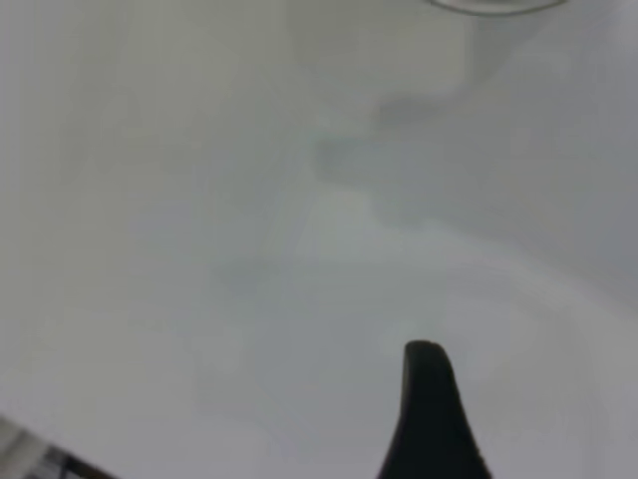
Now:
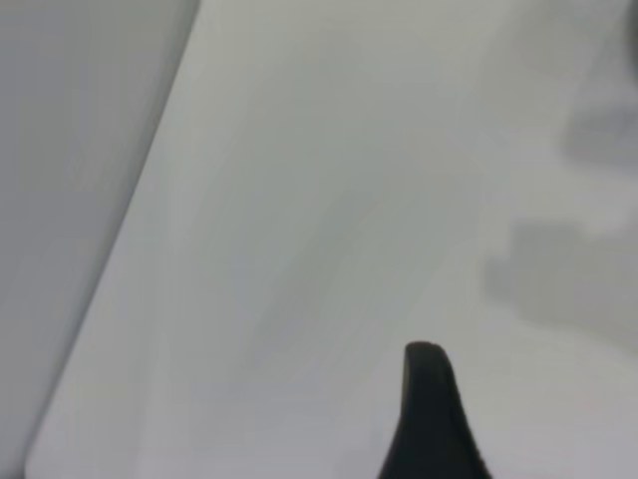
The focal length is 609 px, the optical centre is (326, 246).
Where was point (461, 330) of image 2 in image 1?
out of view
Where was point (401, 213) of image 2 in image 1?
out of view
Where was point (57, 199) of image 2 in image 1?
out of view
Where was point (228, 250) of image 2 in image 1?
out of view
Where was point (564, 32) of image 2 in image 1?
out of view
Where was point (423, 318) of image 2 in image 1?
out of view
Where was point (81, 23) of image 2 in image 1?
out of view
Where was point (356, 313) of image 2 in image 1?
out of view
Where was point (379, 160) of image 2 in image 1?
out of view
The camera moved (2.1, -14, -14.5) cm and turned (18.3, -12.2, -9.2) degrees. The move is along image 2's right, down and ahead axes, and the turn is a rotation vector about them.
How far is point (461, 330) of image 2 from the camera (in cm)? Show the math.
In image 1: out of view, so can't triangulate
Estimated depth ≈ 37.2 cm
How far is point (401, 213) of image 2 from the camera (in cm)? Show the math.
In image 1: out of view, so can't triangulate
Estimated depth ≈ 37.7 cm
